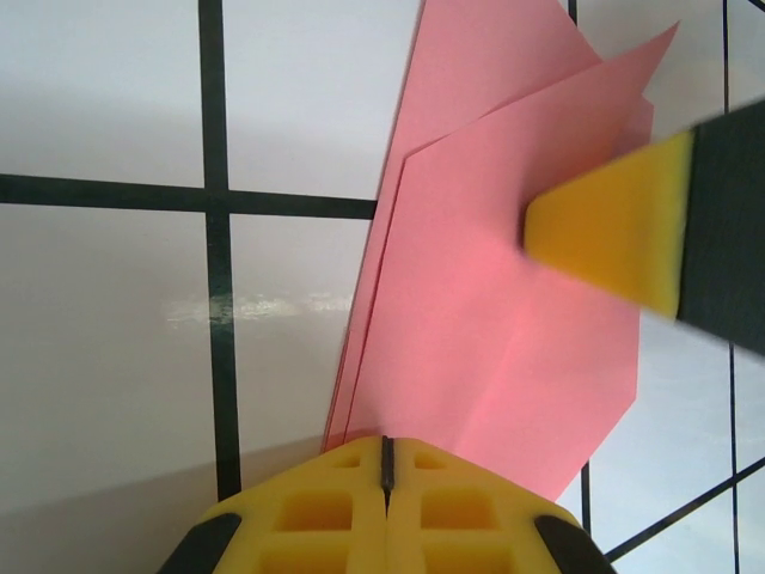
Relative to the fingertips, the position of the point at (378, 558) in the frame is lower.
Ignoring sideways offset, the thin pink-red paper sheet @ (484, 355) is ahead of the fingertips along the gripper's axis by 1 inch.
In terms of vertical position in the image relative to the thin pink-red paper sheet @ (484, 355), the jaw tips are further down.
